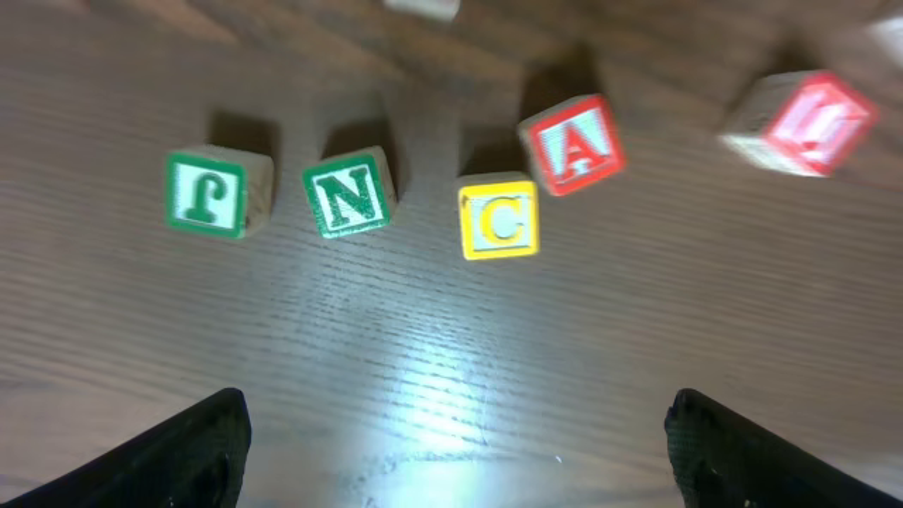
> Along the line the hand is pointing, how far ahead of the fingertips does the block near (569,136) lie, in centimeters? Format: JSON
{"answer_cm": 10.4}
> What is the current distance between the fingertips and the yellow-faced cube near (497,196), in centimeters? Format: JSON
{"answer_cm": 10.2}
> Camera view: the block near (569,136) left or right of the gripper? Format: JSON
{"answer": "right"}
